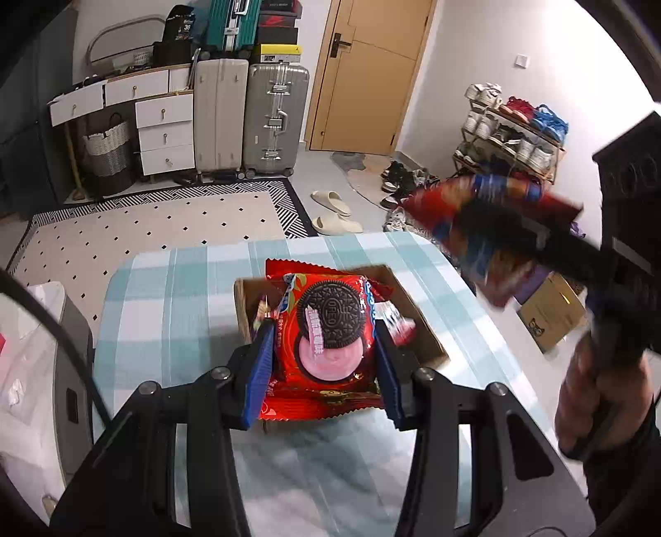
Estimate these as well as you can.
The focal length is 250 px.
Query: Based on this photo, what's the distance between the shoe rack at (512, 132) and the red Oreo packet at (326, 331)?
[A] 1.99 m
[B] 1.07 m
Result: A
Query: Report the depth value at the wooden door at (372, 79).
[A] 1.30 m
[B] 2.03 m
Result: B
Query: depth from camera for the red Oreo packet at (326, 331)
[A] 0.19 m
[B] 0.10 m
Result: B
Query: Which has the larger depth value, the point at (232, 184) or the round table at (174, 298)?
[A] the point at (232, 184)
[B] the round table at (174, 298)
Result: A
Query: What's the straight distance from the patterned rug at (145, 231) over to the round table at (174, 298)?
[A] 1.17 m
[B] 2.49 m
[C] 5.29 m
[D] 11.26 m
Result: A
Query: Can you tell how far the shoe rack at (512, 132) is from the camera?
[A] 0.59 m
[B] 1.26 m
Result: B
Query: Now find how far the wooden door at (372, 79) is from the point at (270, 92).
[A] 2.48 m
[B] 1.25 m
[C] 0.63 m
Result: B
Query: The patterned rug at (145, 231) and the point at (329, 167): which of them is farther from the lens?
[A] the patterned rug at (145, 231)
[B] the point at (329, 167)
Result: B
